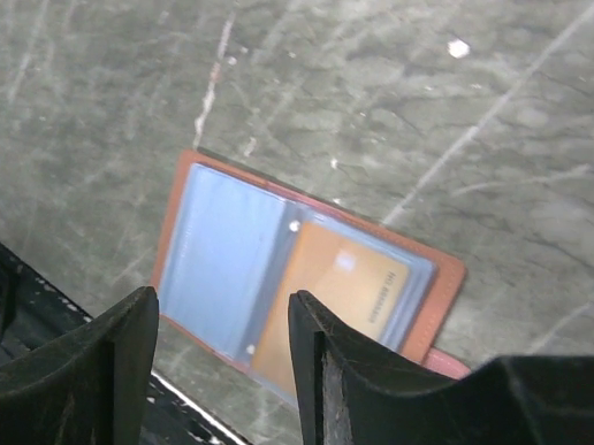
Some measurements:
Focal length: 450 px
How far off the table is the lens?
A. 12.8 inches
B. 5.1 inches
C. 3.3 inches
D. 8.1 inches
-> D
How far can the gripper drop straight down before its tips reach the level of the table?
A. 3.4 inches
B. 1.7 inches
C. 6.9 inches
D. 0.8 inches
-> A
